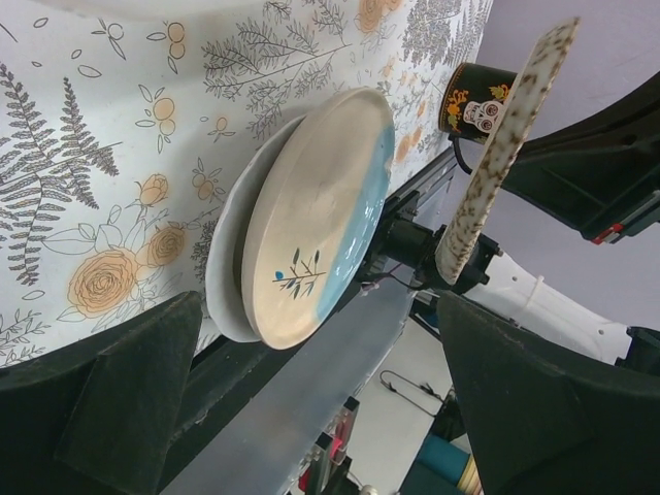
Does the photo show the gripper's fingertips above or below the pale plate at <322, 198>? below
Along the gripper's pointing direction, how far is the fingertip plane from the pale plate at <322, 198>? around 13.0 centimeters
